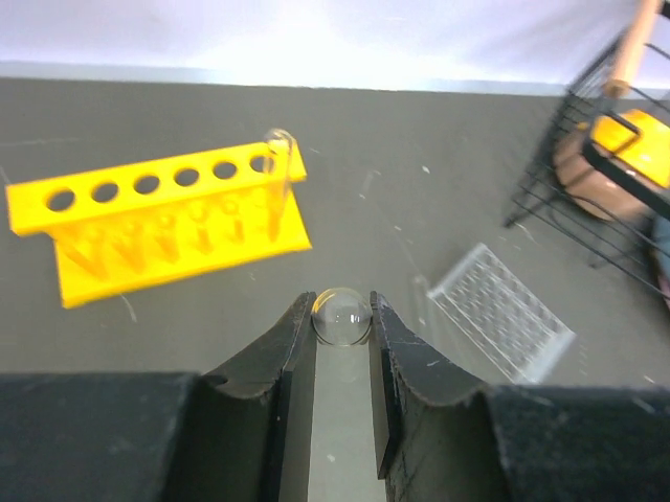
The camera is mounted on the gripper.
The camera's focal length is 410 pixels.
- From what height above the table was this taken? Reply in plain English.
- The camera is at 40.5 cm.
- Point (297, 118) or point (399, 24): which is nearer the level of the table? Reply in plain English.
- Point (297, 118) is lower.
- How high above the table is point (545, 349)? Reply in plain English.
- It's 3.2 cm up.
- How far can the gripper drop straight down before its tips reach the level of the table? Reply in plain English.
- The drop is 26.2 cm.
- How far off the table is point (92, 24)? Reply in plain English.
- It's 4.2 cm up.
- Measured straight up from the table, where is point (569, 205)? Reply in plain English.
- It's 0.0 cm up.
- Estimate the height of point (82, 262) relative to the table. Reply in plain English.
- Its height is 2.1 cm.
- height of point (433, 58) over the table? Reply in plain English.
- Its height is 1.9 cm.
